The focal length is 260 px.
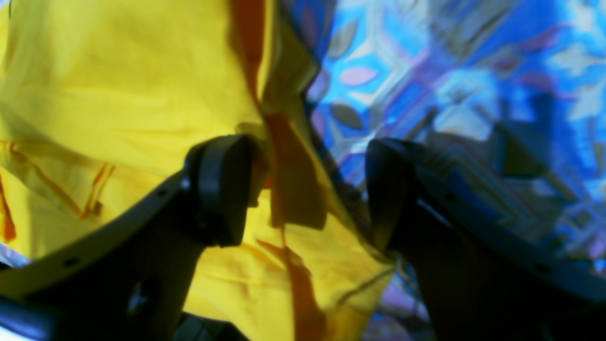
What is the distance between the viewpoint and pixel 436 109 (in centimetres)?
11.8

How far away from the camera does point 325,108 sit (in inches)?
4.75

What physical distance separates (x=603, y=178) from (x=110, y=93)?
9.42 inches

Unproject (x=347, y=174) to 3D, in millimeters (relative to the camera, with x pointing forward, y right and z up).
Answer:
(120, 20, -2)

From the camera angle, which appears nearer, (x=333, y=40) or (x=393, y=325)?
(x=333, y=40)

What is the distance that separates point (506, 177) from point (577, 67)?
0.05m

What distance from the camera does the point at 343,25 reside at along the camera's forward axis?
0.12m

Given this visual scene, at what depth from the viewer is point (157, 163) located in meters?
0.14

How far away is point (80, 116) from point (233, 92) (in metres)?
0.10

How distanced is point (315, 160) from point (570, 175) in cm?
11.1

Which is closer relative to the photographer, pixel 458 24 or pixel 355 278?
pixel 458 24

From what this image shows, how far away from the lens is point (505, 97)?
110 millimetres

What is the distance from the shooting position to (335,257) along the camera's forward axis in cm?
12.8

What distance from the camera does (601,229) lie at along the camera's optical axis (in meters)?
0.11

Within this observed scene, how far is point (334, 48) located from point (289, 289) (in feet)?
0.40

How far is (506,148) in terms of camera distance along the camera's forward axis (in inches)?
4.53

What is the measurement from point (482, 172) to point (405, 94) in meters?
0.05

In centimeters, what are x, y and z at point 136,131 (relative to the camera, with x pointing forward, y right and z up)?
(14.1, -9.1, 2.1)

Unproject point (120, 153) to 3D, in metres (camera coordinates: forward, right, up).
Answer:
(0.145, -0.103, 0.010)

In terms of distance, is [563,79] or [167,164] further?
[167,164]

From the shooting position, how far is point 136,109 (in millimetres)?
139
